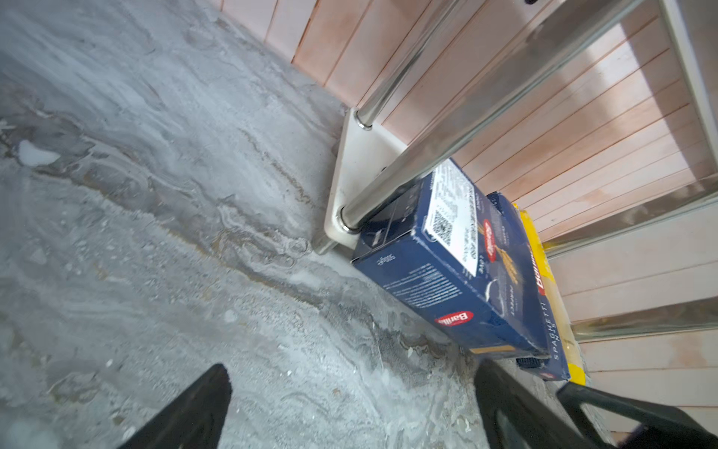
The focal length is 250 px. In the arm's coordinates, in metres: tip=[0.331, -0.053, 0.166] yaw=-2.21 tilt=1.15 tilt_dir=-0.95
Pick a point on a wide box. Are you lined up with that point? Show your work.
Wide box: pixel (447, 264)
Spot straight below the gripper: (247, 390)
Gap right in the image ≈ 0.092 m
Gap up in the image ≈ 0.072 m
Image right, in the arm's axes = (cos(yaw), sin(yaw)) = (cos(-2.21), sin(-2.21)) = (-0.597, -0.803)
Image up, in the arm's axes = (-sin(yaw), cos(yaw)) = (0.803, -0.597)
Move = gap right × image right + gap up × image up = 0.092 × (-0.597, -0.803) + 0.072 × (0.803, -0.597) = (0.003, -0.117) m
New position = tip + move = (0.331, -0.053) + (0.003, -0.117) = (0.334, -0.170) m
Length of the move = √(0.003² + (-0.117)²) = 0.117 m
Lined up (within 0.02 m)? 0.117 ≥ 0.02, so no
